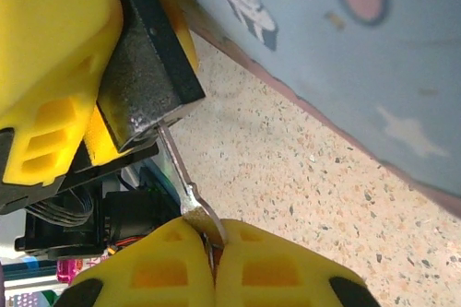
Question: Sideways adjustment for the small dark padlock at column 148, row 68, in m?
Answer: left 0.014 m

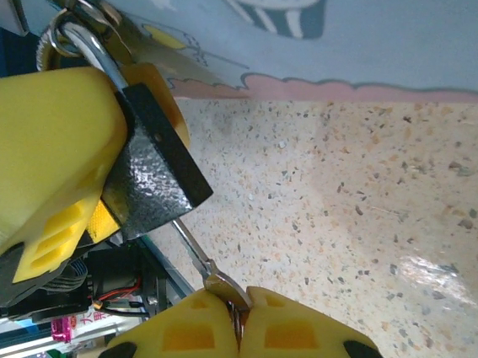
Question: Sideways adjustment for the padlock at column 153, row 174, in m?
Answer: left 0.019 m

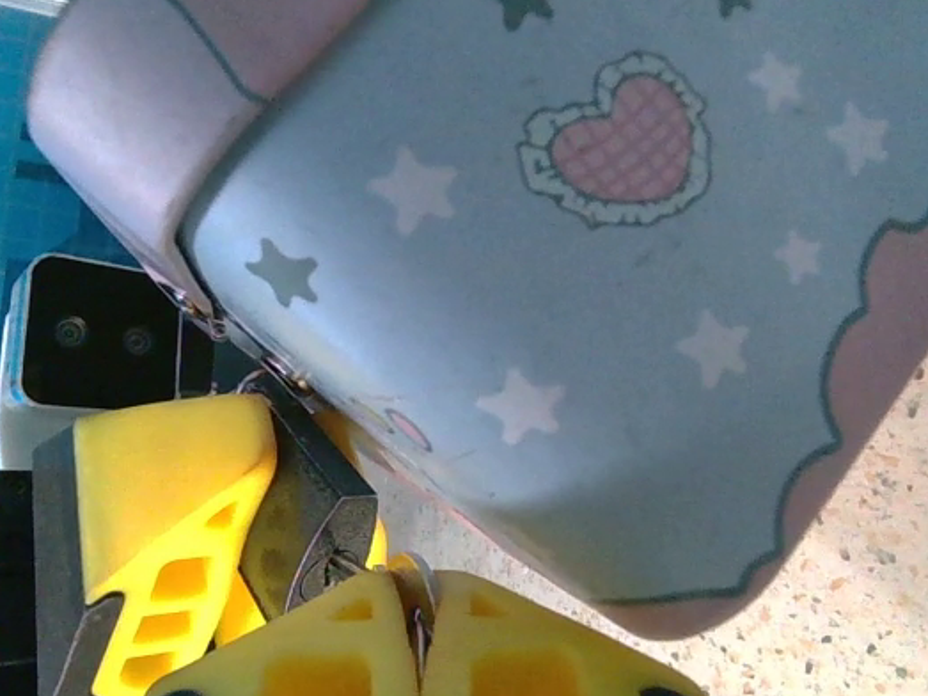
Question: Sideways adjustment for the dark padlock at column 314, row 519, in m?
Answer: left 0.017 m

